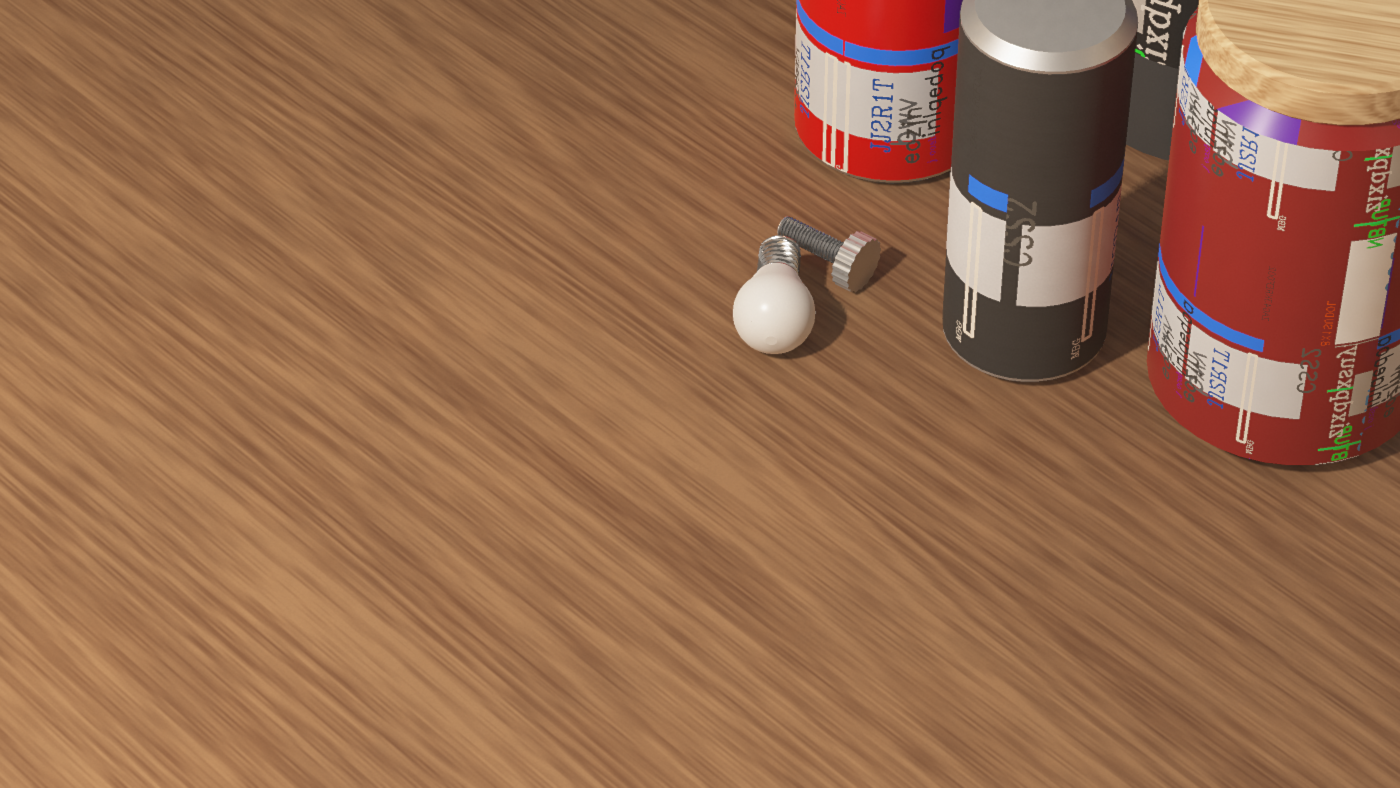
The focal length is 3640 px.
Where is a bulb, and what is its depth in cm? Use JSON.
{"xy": [775, 300], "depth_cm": 115.3}
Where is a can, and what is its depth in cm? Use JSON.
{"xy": [1036, 182], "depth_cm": 109.8}
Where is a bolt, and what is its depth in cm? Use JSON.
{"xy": [844, 256], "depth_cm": 118.1}
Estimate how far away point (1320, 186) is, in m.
1.048
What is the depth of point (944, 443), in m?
1.142
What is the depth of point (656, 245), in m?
1.210
